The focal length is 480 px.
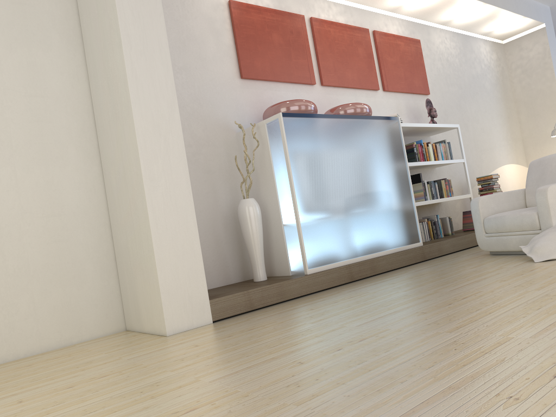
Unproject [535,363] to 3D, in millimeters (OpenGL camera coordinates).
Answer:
(835, -503, -1564)

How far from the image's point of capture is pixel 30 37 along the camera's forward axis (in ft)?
11.8

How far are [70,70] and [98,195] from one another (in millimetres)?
992

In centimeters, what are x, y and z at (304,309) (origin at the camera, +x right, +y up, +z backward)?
(19, -70, -334)

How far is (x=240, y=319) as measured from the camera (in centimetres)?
336

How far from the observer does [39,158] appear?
3.52 meters

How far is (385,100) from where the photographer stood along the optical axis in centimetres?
616

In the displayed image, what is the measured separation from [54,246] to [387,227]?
3.00 metres

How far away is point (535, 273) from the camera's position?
3.21 metres

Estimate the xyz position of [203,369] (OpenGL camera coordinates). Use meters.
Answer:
(-0.34, -0.73, -2.18)

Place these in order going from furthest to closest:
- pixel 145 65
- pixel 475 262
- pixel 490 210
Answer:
pixel 490 210 > pixel 475 262 > pixel 145 65

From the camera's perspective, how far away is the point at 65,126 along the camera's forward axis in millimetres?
3665

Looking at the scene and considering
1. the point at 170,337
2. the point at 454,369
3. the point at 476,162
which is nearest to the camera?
the point at 454,369

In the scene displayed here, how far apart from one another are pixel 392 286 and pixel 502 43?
6704mm

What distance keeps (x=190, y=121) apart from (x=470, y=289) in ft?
8.88

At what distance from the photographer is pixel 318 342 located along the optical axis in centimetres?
233

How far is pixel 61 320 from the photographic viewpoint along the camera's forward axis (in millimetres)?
3453

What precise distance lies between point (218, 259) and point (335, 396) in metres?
2.83

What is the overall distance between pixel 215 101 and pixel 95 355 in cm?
254

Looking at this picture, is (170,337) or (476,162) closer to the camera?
(170,337)

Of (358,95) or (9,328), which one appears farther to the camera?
(358,95)

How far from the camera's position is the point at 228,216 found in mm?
4441
